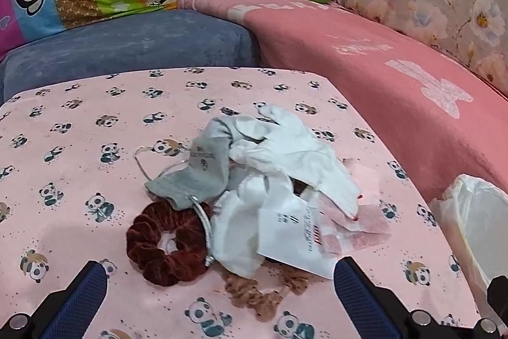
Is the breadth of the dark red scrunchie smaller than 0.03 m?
no
